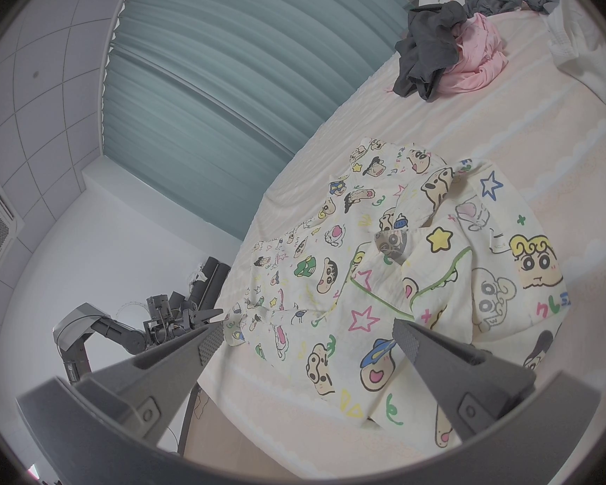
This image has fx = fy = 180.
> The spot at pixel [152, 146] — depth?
~1.549 m.
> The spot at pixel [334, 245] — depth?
~0.274 m.
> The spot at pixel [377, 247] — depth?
~0.168 m.
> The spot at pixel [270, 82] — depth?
~1.100 m.
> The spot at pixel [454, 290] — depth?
~0.104 m.
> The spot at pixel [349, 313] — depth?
~0.163 m.
